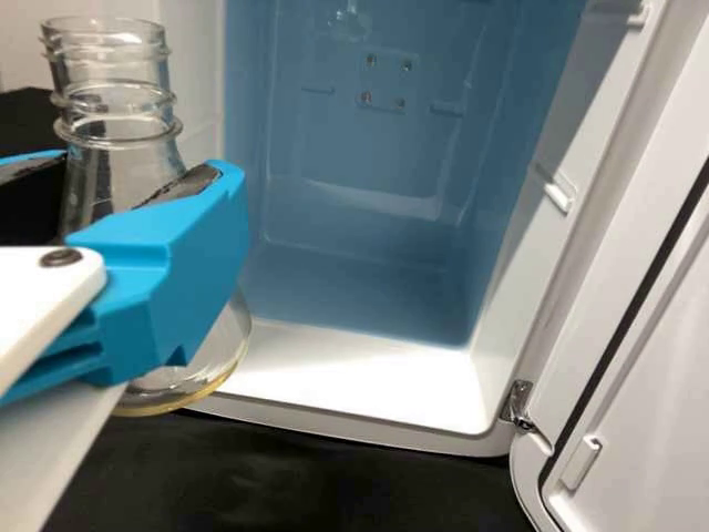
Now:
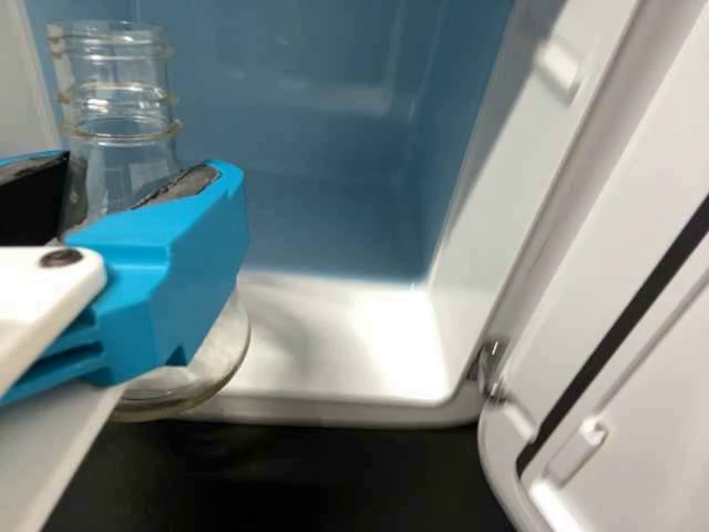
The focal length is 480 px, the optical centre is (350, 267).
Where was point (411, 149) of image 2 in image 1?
[456, 247]
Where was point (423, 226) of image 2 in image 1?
[466, 304]
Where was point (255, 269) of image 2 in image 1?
[335, 328]
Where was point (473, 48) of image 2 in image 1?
[505, 179]
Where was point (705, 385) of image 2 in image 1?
[657, 397]
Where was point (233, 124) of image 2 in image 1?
[321, 222]
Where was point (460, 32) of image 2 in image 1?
[496, 167]
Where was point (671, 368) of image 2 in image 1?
[637, 388]
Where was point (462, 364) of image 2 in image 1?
[497, 402]
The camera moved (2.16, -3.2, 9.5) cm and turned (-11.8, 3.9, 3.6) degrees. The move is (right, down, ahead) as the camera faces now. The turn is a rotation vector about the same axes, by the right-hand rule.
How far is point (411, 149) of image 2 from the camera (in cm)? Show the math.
Match in image 1: (456, 247)
Lens distortion: small
Corrected for the turn = (456, 247) rotated by (11.8, -3.9, -3.6) degrees = (420, 141)
Shift in x = 420 - 411 = 9 px, too small to triangulate
Depth by eye: about 37.7 cm
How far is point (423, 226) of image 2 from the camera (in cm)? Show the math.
Match in image 1: (466, 304)
Lens distortion: small
Corrected for the turn = (466, 304) rotated by (11.8, -3.9, -3.6) degrees = (431, 199)
Shift in y = 199 - 226 = -27 px
Pixels from centre = 199 - 267 = -68 px
Depth = (focal length * move down - pixels from centre * move ahead) / shift = (480 * (-3.2) - (-68) * 9.5) / (-27) = (-1536 - (-646)) / (-27) = -890 / (-27) = 33.0 cm
